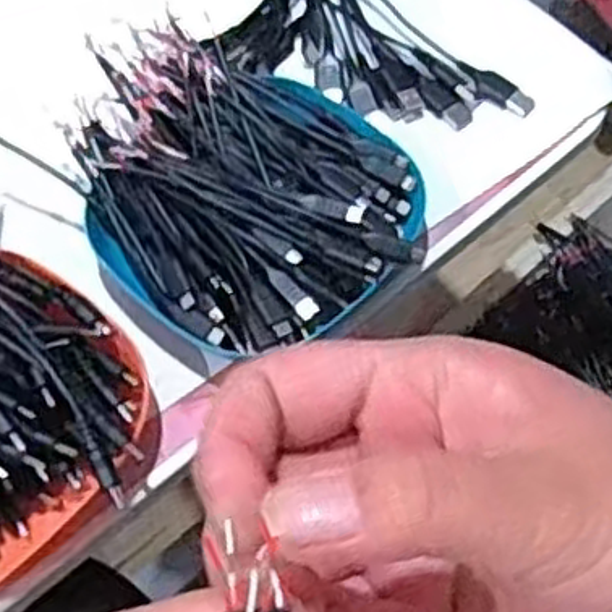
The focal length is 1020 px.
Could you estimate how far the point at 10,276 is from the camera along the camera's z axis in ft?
1.532

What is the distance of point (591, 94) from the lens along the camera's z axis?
0.544 meters

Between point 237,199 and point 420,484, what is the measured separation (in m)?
0.294

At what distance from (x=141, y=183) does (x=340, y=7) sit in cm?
17.0

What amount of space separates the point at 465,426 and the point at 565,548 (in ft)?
0.115

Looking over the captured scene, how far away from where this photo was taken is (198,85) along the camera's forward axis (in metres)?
0.494

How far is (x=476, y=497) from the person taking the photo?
19.7 cm

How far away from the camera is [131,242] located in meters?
0.477

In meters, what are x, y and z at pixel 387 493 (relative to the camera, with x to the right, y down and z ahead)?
(0.016, 0.035, 0.196)

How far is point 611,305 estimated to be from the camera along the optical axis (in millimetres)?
811

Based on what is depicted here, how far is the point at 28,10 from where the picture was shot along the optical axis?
59.5cm

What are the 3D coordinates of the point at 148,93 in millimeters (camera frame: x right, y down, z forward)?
(-75, -103, 501)

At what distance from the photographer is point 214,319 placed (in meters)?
0.460

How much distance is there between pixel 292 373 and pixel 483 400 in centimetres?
4.4

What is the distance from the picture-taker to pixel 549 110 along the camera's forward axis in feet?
1.780

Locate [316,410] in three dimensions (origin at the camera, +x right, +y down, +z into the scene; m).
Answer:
(0.003, 0.023, 0.237)

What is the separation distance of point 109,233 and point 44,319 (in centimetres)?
5.0
